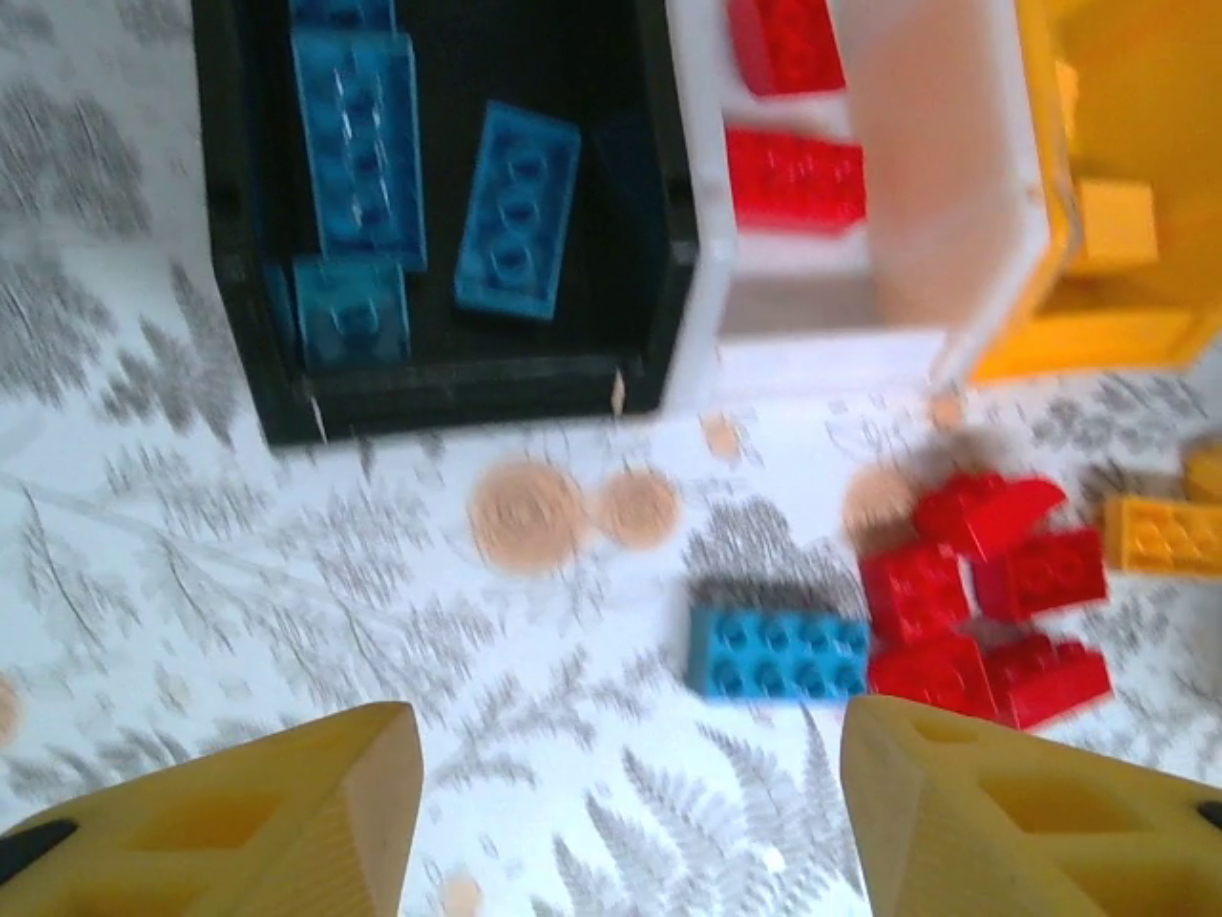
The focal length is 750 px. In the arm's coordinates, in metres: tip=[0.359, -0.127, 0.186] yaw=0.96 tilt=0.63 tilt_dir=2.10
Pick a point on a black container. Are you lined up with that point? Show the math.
Black container: at (579, 62)
Going straight down, the gripper lands at: (487, 614)
Error right in the image ≈ 0.027 m
Error up in the image ≈ 0.188 m
Image right, in the arm's axes = (cos(yaw), sin(yaw)) = (cos(0.96), sin(0.96)) = (0.574, 0.819)
Image up, in the arm's axes = (-sin(yaw), cos(yaw)) = (-0.819, 0.574)
Move = error right × image right + error up × image up = 0.027 × (0.574, 0.819) + 0.188 × (-0.819, 0.574) = (-0.138, 0.130) m
New position = tip + move = (0.359, -0.127) + (-0.138, 0.130) = (0.221, 0.003) m
Distance to move = √((-0.138)² + 0.130²) = 0.190 m
Lined up (within 0.02 m)? 0.190 ≥ 0.02, so no
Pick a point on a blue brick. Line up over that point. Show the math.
Blue brick: at (510, 253)
Going straight down, the gripper lands at: (487, 614)
Error right in the image ≈ 0.004 m
Error up in the image ≈ 0.119 m
Image right, in the arm's axes = (cos(yaw), sin(yaw)) = (cos(0.96), sin(0.96)) = (0.574, 0.819)
Image up, in the arm's axes = (-sin(yaw), cos(yaw)) = (-0.819, 0.574)
Move = error right × image right + error up × image up = 0.004 × (0.574, 0.819) + 0.119 × (-0.819, 0.574) = (-0.095, 0.072) m
New position = tip + move = (0.359, -0.127) + (-0.095, 0.072) = (0.264, -0.055) m
Distance to move = √((-0.095)² + 0.072²) = 0.119 m
Already lined up (within 0.02 m)? 0.119 ≥ 0.02, so no
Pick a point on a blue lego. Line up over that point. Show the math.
Blue lego: at (354, 77)
Going straight down, the gripper lands at: (487, 614)
Error right in the image ≈ -0.045 m
Error up in the image ≈ 0.159 m
Image right, in the arm's axes = (cos(yaw), sin(yaw)) = (cos(0.96), sin(0.96)) = (0.574, 0.819)
Image up, in the arm's axes = (-sin(yaw), cos(yaw)) = (-0.819, 0.574)
Move = error right × image right + error up × image up = -0.045 × (0.574, 0.819) + 0.159 × (-0.819, 0.574) = (-0.156, 0.054) m
New position = tip + move = (0.359, -0.127) + (-0.156, 0.054) = (0.203, -0.073) m
Distance to move = √((-0.156)² + 0.054²) = 0.165 m
Already lined up (within 0.02 m)? 0.165 ≥ 0.02, so no
